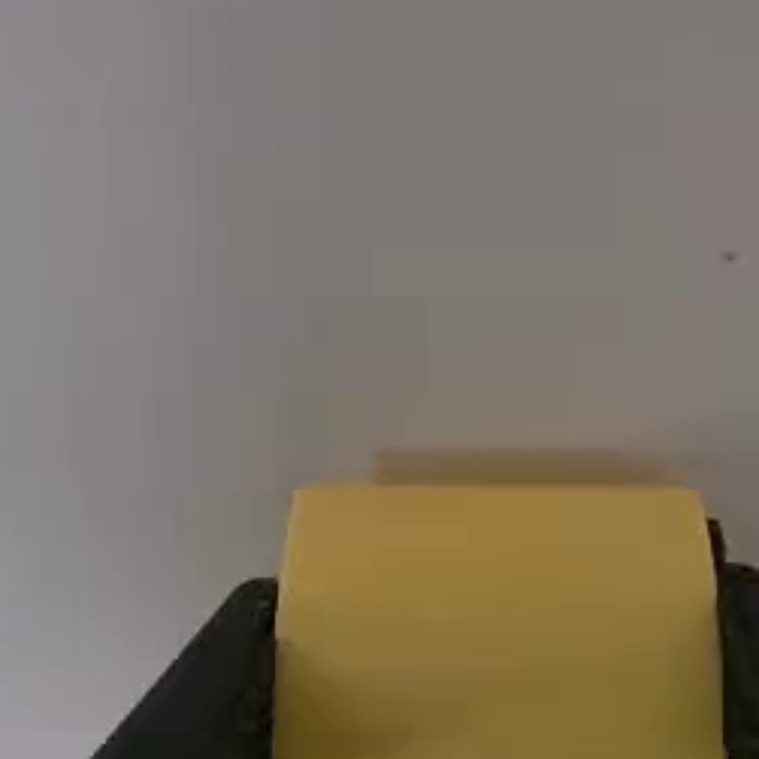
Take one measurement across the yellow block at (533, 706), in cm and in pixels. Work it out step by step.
True span ≈ 3.0 cm
Edge pixels: (276, 706), (718, 706)
Span in the image = 718 - 276 = 442 px
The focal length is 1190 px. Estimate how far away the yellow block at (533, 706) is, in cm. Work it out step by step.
Distance from the camera = focal length × true span / span in the image = 1190 × 3.0 / 442 = 8.1 cm
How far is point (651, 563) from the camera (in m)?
0.082
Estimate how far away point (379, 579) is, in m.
0.082
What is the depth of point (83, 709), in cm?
11.5
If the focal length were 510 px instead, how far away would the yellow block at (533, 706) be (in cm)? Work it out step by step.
Distance from the camera = focal length × true span / span in the image = 510 × 3.0 / 442 = 3.5 cm
